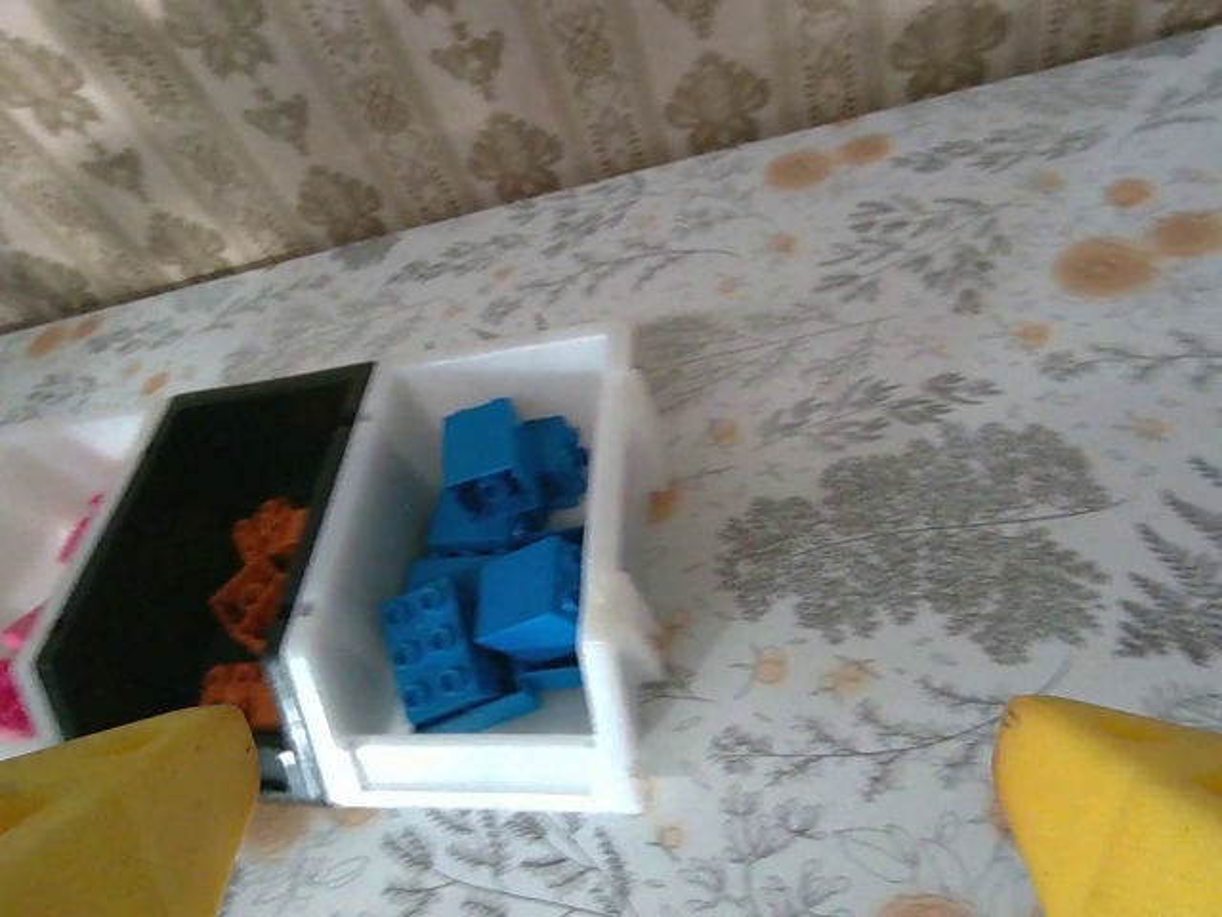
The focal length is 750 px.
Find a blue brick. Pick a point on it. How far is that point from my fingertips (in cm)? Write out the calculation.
Where the fingertips would meet: at (626, 742), depth: about 9.3 cm
Blue brick: at (531, 583), depth: about 27.0 cm
Ahead = object depth - fingertip depth = 27.0 - 9.3 = 17.7 cm
Right of the fingertips: about -3.2 cm
Down from the fingertips: about 1.0 cm
Total distance = sqrt(ahead^2 + right^2 + down^2) = sqrt(17.7^2 + (-3.2)^2 + 1.0^2) = 18.0 cm
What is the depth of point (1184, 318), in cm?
32.2
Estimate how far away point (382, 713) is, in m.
0.293
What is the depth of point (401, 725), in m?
0.302
